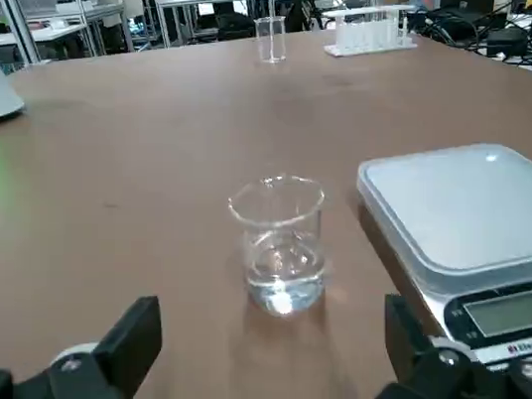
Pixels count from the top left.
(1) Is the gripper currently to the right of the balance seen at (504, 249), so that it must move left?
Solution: no
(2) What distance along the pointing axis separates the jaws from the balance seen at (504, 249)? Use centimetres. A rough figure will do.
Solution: 7 centimetres
